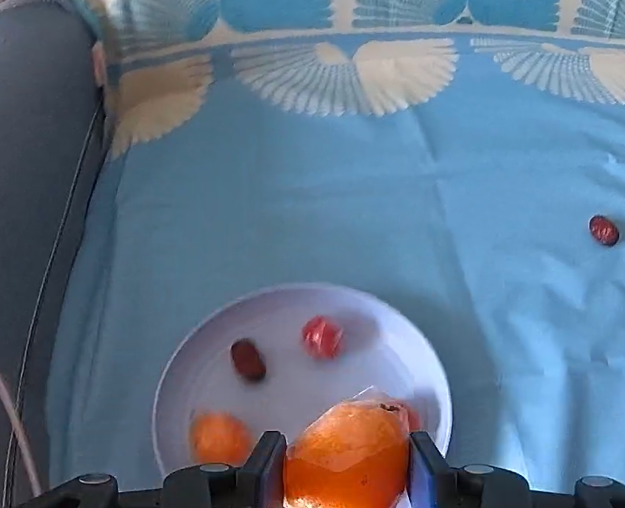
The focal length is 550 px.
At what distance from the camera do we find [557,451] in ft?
1.054

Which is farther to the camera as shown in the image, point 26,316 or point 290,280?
point 290,280

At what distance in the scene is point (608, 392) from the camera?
0.348m

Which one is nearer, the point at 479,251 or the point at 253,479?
the point at 253,479

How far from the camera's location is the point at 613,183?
0.487 metres

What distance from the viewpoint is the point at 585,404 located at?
13.51 inches

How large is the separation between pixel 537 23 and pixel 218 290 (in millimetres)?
546

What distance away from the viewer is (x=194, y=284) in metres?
0.447

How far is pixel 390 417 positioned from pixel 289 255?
0.332 m

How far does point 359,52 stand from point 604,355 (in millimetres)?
459

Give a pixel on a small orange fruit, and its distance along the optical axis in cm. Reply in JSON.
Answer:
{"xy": [220, 437], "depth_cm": 32.5}

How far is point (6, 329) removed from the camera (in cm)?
35.1

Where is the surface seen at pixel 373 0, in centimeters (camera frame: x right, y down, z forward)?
(6.9, -31.4, 62.1)

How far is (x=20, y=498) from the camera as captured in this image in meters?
0.299

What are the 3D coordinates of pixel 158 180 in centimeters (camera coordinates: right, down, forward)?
(-15.6, -7.6, 53.8)

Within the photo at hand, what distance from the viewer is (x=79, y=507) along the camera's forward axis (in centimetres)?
8.1

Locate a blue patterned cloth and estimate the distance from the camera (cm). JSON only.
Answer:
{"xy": [512, 174], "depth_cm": 50.6}

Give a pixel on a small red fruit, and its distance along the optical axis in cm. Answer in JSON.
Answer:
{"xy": [323, 336], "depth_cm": 37.4}

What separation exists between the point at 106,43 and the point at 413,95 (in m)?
0.370

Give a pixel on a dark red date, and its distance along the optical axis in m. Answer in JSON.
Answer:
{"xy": [248, 359], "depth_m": 0.381}

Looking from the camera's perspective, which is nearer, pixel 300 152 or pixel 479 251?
pixel 479 251

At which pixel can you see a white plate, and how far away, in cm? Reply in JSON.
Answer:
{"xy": [424, 369], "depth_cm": 36.4}
